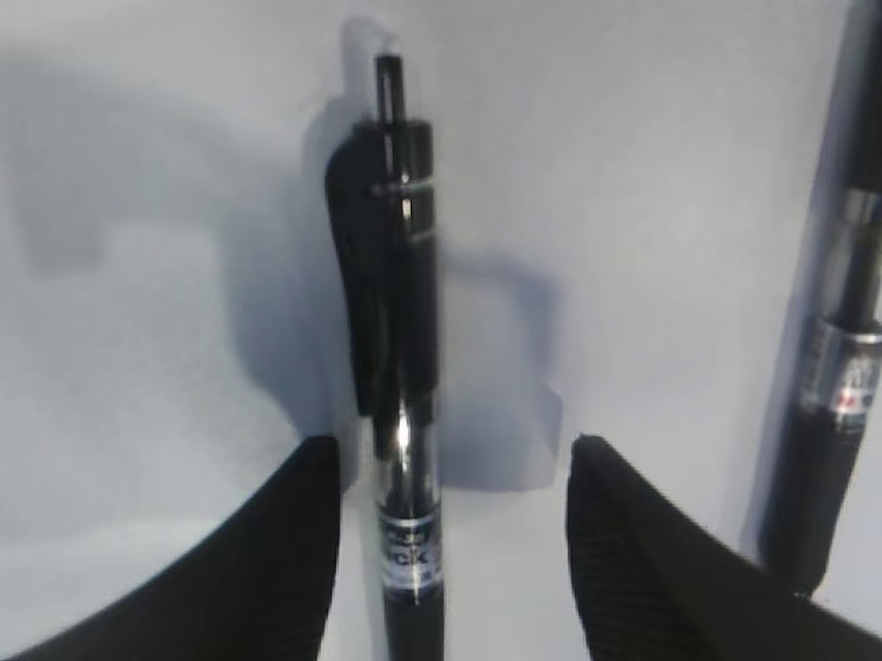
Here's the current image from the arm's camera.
Image up/down needed from the gripper's centerline for the black pen at <378, 179> - up
L/R of the black pen at <378, 179> w.r.t. gripper - left
